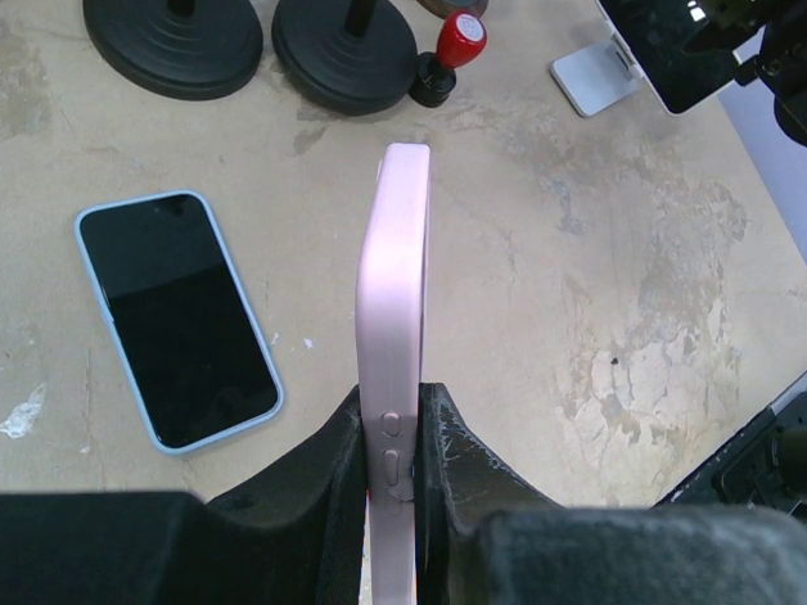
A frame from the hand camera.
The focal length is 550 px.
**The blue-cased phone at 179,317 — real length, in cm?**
~14.9 cm

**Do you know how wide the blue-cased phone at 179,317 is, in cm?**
~7.4 cm

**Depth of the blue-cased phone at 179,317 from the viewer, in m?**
~0.317 m

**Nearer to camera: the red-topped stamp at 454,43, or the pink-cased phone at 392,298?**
the pink-cased phone

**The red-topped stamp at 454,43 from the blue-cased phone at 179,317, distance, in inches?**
~10.8 in

